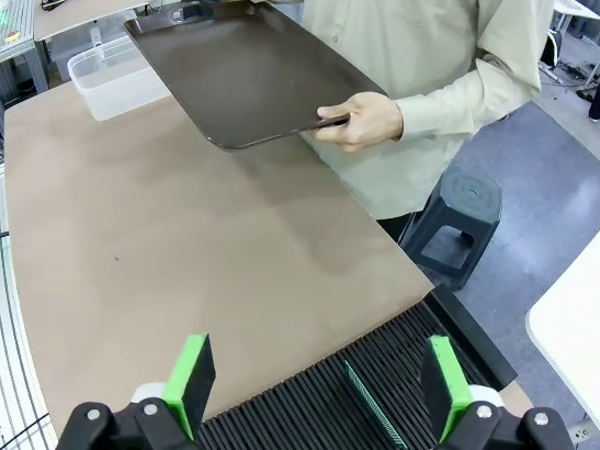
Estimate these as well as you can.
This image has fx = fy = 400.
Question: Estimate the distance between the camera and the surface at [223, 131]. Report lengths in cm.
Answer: About 48.5 cm

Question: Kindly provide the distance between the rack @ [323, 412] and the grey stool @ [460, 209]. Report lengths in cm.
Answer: About 109.4 cm

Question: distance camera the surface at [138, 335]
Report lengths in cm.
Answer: About 50.4 cm

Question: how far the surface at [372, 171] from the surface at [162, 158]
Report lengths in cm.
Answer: About 39.6 cm

